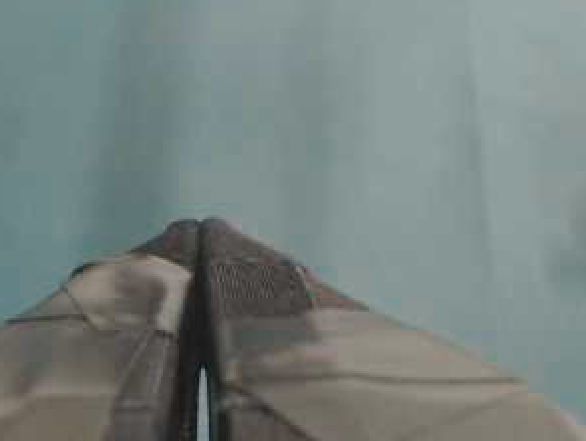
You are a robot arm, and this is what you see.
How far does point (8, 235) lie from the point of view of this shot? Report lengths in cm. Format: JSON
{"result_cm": 47.9}
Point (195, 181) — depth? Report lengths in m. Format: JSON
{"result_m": 0.521}
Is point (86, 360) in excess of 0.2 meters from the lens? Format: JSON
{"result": false}
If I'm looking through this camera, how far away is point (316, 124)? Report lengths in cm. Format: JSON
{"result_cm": 56.2}
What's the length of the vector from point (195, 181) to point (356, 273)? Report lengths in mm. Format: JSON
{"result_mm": 76}
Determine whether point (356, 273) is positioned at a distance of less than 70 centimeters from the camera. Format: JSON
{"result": true}
